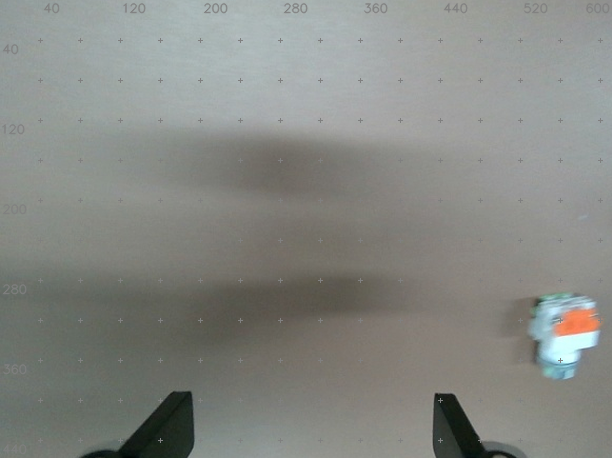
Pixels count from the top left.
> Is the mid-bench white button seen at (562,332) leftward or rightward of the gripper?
right
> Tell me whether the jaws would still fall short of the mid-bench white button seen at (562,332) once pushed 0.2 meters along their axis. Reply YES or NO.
NO
